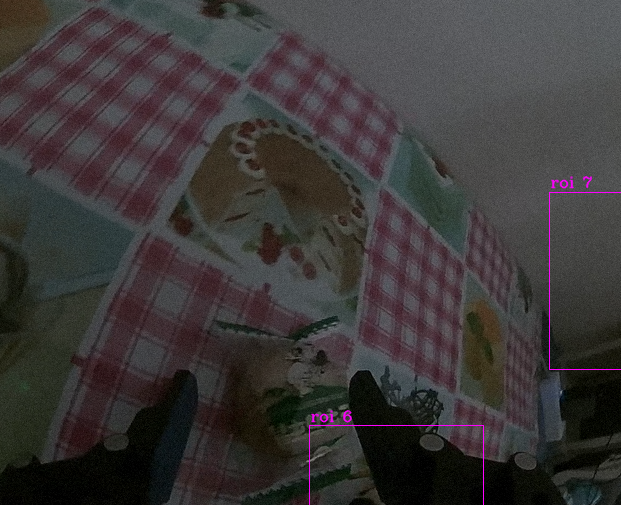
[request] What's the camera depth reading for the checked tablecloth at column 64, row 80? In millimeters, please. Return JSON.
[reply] {"answer_mm": 125}
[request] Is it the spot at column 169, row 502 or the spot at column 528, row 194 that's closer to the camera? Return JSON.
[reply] {"answer": "spot at column 169, row 502"}
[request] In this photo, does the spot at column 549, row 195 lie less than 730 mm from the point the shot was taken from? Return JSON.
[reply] {"answer": true}
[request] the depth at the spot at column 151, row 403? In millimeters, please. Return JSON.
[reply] {"answer_mm": 107}
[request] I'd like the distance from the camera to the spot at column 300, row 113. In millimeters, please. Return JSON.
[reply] {"answer_mm": 219}
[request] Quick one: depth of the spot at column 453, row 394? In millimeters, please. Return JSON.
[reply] {"answer_mm": 235}
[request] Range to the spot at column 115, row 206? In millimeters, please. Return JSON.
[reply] {"answer_mm": 126}
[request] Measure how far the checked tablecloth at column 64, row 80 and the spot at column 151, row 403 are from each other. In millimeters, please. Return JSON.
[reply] {"answer_mm": 167}
